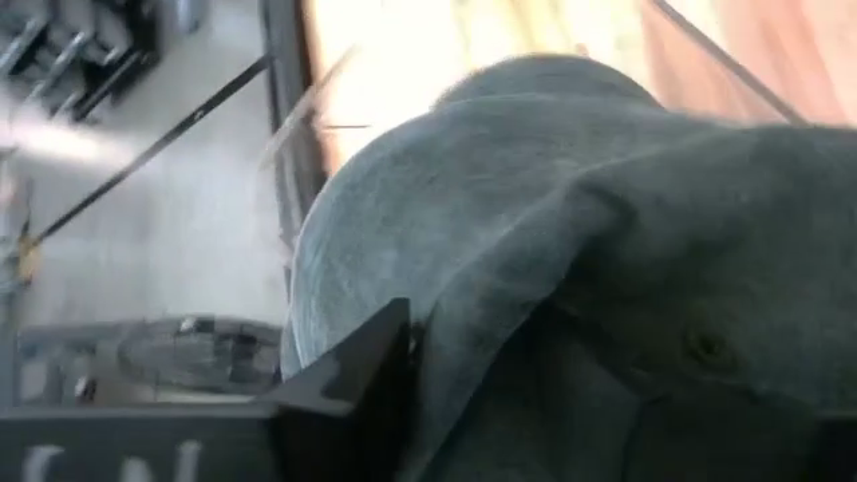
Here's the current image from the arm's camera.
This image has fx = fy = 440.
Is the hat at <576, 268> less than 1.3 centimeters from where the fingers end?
Nope.

